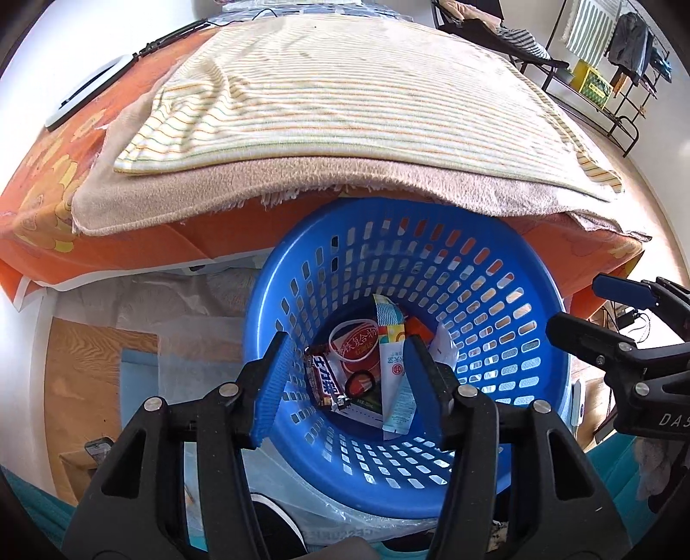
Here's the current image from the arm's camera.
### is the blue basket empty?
No, there are items inside.

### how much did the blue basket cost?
Can't tell from the photo.

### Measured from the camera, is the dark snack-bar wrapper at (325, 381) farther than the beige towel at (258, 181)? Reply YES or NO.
YES

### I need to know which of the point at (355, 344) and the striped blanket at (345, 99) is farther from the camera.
The point at (355, 344)

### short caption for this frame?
Gripper over a blue basket of small items

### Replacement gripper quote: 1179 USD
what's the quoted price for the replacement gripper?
1179 USD

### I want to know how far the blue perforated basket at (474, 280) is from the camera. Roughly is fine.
264 mm

